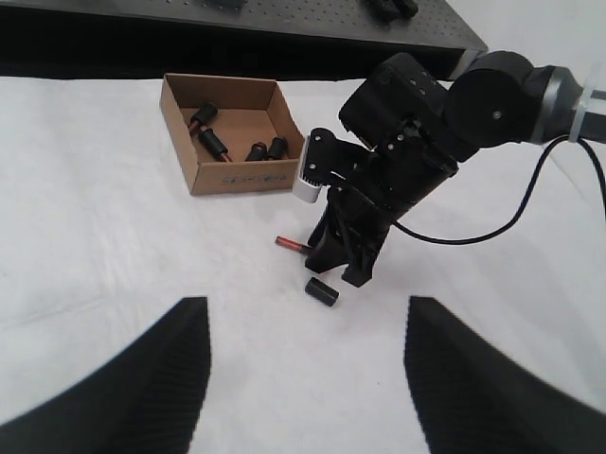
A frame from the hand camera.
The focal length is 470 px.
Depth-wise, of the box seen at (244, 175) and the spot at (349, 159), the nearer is the spot at (349, 159).
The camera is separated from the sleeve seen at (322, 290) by 49.1 centimetres.
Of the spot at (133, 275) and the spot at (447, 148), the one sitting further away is the spot at (133, 275).
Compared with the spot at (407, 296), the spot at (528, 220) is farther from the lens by 17.7 centimetres.
